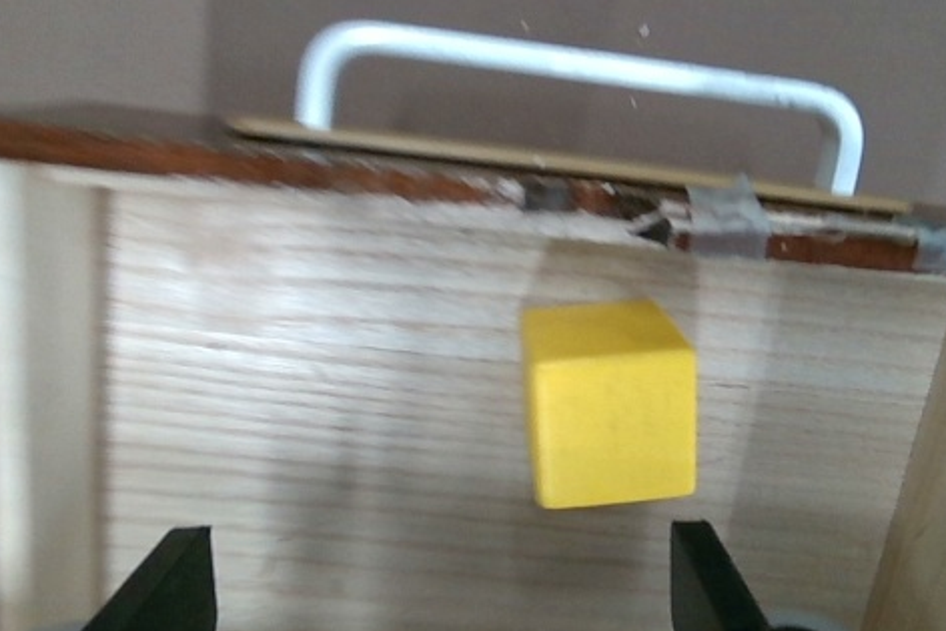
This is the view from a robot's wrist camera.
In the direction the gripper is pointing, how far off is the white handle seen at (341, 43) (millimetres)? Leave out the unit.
60
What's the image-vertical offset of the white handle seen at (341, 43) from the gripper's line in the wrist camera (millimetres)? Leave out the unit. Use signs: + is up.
+111
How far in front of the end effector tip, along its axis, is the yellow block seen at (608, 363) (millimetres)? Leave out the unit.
53
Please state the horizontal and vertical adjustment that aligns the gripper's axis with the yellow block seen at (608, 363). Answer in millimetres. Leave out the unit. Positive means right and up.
+42, +24
